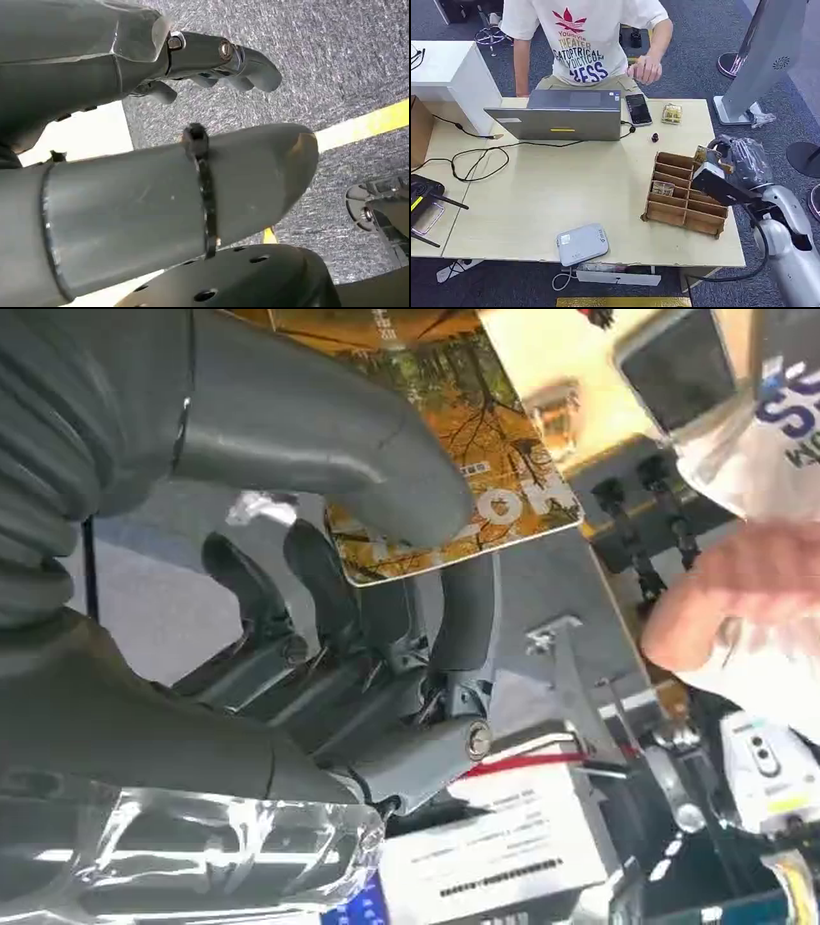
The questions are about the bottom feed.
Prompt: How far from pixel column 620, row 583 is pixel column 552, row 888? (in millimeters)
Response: approx 4015 mm

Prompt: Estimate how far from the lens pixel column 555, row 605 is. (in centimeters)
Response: 331.2 cm.

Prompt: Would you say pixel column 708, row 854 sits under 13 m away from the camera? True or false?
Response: True

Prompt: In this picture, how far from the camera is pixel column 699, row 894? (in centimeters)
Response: That's 526.0 cm.

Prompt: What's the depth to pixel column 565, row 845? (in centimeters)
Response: Approximately 549.4 cm.

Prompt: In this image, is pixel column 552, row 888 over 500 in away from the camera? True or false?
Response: False

